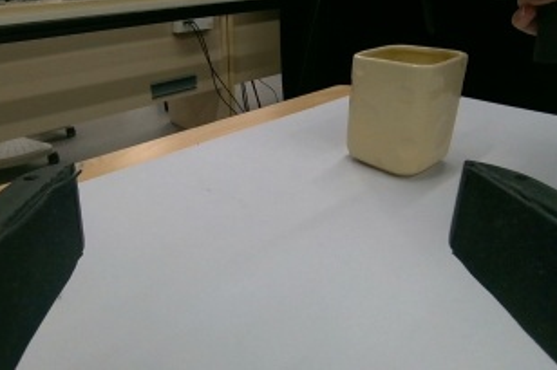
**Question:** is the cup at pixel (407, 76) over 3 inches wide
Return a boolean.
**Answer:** true

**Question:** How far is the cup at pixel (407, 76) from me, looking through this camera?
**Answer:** 13.1 inches

